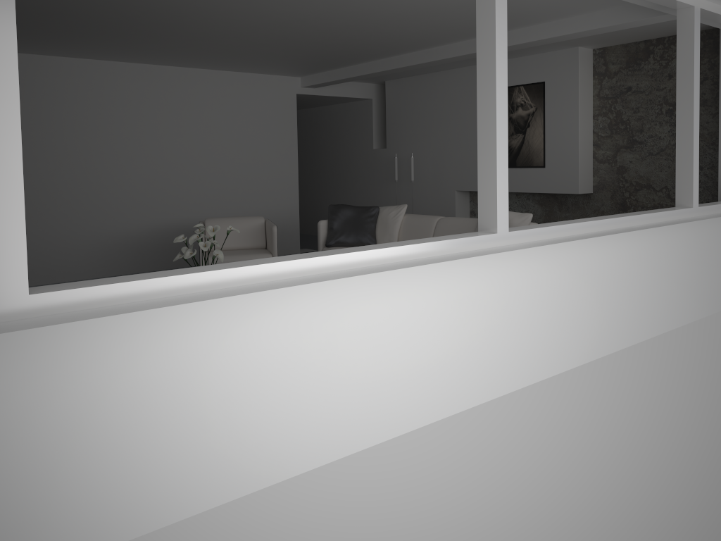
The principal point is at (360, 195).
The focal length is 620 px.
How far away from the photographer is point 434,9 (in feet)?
16.6

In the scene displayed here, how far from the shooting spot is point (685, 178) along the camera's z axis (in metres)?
4.00

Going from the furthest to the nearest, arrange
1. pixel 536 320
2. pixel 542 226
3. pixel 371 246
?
pixel 536 320
pixel 542 226
pixel 371 246

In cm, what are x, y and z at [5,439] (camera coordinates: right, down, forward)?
(-106, 72, 185)

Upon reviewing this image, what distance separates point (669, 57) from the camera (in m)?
6.36

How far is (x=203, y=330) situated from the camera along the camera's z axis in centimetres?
223

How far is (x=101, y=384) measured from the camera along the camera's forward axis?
2015mm

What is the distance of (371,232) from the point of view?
6.56 metres

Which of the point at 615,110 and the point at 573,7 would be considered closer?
the point at 573,7

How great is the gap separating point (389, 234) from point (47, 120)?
394cm

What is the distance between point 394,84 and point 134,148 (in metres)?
3.85

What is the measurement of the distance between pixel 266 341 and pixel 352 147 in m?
7.83

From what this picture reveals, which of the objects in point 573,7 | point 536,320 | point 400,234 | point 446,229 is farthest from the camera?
point 400,234

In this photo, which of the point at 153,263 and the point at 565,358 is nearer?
the point at 565,358

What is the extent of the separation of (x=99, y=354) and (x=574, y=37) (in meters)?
4.96

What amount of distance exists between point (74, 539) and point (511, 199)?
6750mm

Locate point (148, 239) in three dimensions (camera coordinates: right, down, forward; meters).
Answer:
(-2.57, 0.52, 7.51)

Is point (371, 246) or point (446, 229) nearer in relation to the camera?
point (371, 246)

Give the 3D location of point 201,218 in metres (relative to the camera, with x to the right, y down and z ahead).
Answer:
(-2.03, 0.29, 7.93)

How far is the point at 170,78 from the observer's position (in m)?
7.62

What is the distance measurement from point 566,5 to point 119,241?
5.45 metres

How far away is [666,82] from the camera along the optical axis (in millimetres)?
6397

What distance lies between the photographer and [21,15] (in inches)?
196
